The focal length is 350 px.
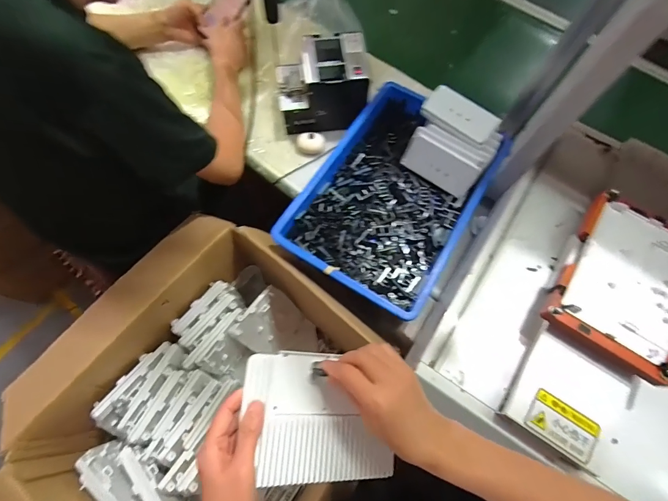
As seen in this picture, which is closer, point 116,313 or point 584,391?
point 584,391

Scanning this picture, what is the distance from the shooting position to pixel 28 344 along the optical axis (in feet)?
4.031

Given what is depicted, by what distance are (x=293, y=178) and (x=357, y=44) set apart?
292 millimetres

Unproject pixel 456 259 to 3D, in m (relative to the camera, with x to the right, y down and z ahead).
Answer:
(0.231, 0.017, 0.649)

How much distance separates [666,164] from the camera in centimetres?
55.8

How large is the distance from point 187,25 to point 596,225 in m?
0.919

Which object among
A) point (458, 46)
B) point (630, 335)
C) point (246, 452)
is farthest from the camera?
point (458, 46)

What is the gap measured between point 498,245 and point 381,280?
21.0cm

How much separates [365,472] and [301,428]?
0.303 ft

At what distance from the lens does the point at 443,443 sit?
0.348m

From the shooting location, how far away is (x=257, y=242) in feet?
2.091

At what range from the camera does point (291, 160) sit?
762 millimetres

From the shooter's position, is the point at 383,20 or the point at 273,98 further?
the point at 383,20

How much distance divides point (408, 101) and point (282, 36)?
0.988ft

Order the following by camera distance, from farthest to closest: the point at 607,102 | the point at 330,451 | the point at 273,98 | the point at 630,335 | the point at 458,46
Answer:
the point at 607,102 > the point at 458,46 > the point at 273,98 > the point at 630,335 > the point at 330,451

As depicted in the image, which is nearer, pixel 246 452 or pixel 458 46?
pixel 246 452

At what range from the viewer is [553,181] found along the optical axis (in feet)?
1.880

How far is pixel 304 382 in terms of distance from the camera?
392 millimetres

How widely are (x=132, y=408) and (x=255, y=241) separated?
0.357m

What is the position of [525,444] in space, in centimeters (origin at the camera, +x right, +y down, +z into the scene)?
(24.4, 24.7, 44.0)

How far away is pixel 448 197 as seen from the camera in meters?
0.703

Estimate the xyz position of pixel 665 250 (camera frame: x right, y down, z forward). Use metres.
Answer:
(0.445, 0.000, 0.465)

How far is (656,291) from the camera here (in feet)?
1.489
